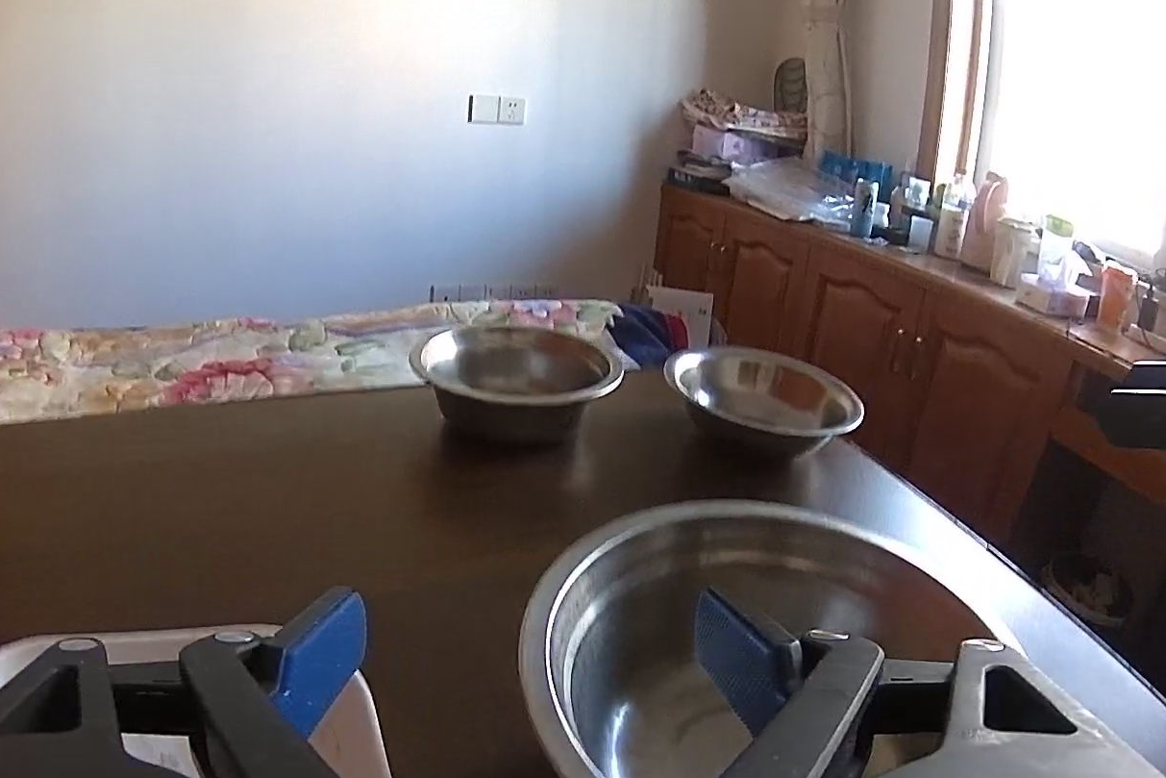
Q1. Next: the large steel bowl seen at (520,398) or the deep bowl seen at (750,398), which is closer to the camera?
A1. large steel bowl

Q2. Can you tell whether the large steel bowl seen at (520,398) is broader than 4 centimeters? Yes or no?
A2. yes

